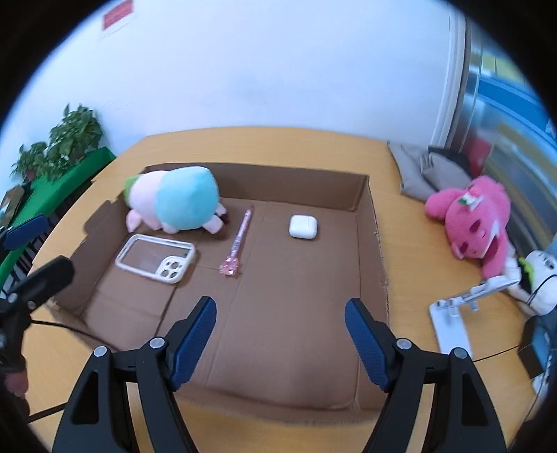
Input: Estimate how far from the lens the pink pen is.
Output: 13.0 in
Input: From this vantage point, how far off is the white earbud case?
Output: 13.2 in
Input: In this picture, how far from the camera is the spot at pixel (418, 140)?
Output: 26.4 in
Input: Point to a white phone case.
Output: (155, 258)
Input: For the spot at pixel (324, 273) and the spot at pixel (157, 99), which is farther from the camera?
Output: the spot at pixel (157, 99)
